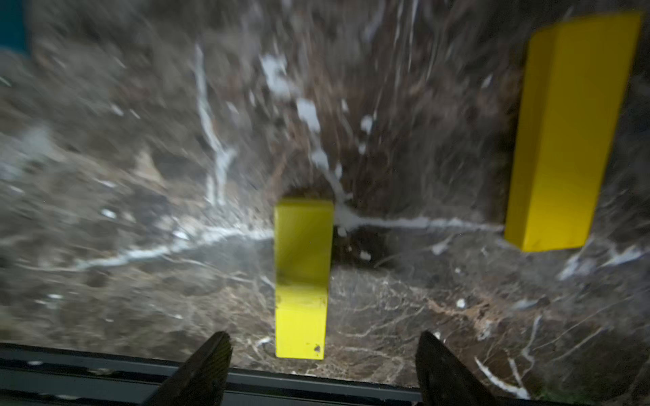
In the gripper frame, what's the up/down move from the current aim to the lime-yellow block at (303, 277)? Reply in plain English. The up/down offset of the lime-yellow block at (303, 277) from the tool axis, in the end effector's frame, is 0.4 cm up.
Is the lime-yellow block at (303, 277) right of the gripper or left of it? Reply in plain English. Relative to the gripper, the lime-yellow block at (303, 277) is on the left.
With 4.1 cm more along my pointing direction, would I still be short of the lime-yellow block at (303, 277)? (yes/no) no
